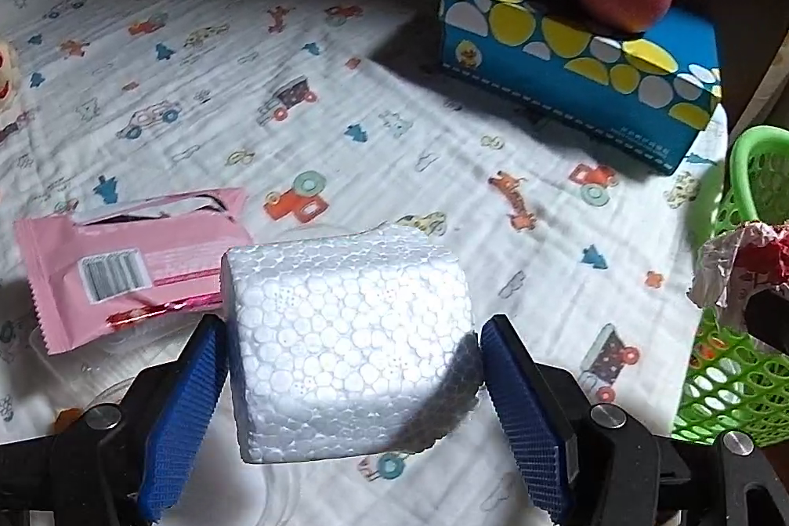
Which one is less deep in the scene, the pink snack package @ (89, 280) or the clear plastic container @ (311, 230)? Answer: The pink snack package
